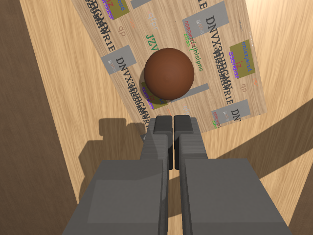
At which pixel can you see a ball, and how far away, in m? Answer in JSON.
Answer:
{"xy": [169, 74], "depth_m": 0.192}

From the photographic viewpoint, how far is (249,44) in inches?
8.99

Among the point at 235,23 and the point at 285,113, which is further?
the point at 285,113

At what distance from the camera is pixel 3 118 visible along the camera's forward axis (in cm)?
113.4

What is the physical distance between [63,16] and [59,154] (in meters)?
1.145

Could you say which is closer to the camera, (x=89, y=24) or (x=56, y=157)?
(x=89, y=24)

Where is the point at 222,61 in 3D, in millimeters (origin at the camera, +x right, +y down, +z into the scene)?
(105, -88, 242)

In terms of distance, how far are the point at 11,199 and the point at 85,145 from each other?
1.620 meters

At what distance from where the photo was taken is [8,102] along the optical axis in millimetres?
1085

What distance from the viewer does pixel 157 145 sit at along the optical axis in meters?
0.072

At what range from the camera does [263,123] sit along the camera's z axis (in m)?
0.269

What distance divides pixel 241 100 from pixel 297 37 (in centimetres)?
11.6

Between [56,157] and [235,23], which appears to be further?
[56,157]

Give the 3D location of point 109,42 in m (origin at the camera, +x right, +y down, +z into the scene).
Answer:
(-0.072, -0.117, 0.258)

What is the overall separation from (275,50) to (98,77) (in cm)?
28.5

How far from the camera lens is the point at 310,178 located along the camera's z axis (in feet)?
3.221

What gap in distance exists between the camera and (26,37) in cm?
91.9

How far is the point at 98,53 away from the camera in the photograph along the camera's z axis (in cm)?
26.6
